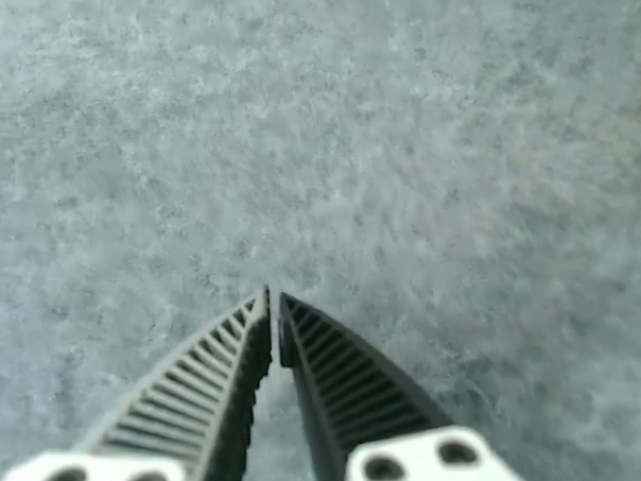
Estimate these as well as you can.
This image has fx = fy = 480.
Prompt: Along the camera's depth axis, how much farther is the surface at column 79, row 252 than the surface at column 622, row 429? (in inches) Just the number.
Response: 1.5

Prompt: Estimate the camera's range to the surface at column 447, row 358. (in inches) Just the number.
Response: 6.7

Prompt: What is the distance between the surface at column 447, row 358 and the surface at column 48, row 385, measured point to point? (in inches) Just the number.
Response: 5.7

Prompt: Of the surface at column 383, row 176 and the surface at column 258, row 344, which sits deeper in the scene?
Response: surface at column 383, row 176

